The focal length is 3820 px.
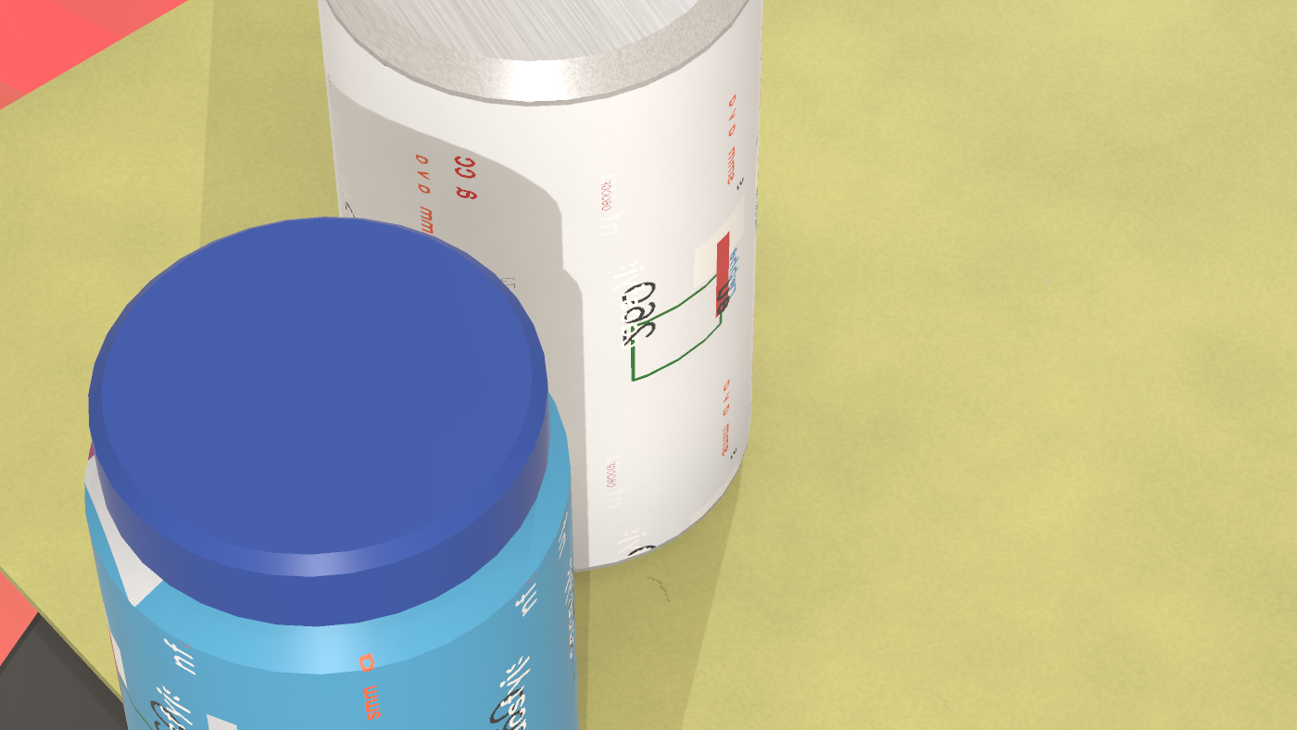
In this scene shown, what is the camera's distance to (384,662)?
496 millimetres

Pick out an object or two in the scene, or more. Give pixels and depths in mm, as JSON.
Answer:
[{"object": "jar", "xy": [332, 491], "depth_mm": 489}]

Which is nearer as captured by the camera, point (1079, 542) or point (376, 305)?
point (376, 305)

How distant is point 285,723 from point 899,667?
0.146 metres

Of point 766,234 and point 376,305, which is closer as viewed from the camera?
point 376,305

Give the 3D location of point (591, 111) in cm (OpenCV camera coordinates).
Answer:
(-0.8, -3.6, 54.2)

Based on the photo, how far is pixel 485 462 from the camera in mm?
492

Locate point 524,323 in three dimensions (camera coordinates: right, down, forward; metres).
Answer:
(-0.016, -0.005, 0.507)

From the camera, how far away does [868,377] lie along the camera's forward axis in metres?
0.659

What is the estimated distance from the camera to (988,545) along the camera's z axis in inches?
25.05

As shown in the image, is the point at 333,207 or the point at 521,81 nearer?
the point at 521,81

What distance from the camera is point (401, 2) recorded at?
0.546 meters

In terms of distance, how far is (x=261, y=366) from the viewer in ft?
1.646

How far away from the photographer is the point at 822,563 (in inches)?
24.96

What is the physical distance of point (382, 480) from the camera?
490mm

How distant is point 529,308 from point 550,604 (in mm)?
70

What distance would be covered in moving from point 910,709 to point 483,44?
0.142 metres

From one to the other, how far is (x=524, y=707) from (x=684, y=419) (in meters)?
0.095
